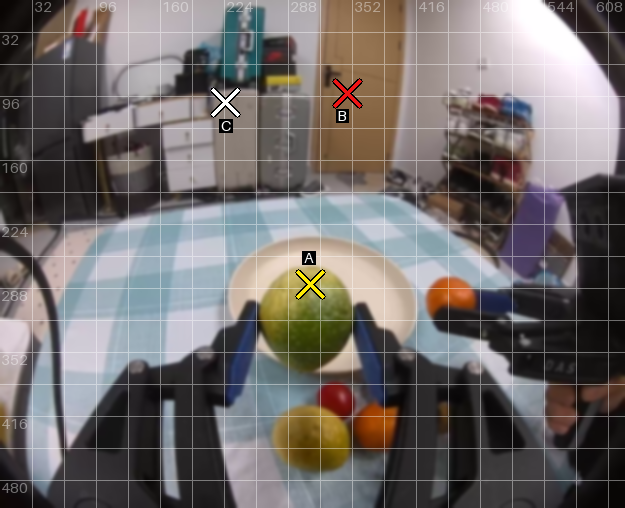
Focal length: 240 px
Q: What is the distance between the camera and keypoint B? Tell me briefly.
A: 7.3 feet.
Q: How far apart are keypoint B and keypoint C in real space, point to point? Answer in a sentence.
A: It comes to 4.5 feet.
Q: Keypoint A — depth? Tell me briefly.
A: Close to 0.3 feet.
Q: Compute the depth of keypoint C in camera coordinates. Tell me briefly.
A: About 5.2 feet.
